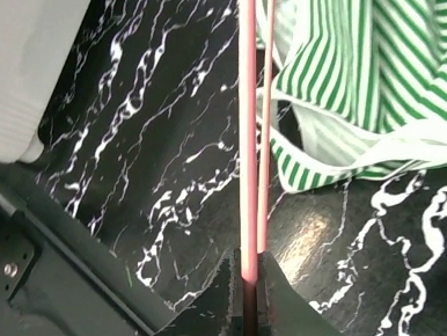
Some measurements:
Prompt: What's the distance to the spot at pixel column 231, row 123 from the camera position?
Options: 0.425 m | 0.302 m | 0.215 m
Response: 0.425 m

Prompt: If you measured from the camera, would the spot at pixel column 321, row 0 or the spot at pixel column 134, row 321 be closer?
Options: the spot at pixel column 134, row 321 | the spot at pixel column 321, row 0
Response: the spot at pixel column 321, row 0

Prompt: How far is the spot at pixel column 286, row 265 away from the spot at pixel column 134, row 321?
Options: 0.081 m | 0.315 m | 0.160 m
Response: 0.160 m

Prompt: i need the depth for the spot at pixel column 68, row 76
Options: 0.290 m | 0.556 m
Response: 0.556 m

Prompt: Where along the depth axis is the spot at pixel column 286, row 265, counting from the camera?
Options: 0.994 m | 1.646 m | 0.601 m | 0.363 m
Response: 0.363 m

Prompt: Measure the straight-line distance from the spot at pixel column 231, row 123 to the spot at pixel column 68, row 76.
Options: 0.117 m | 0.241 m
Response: 0.241 m

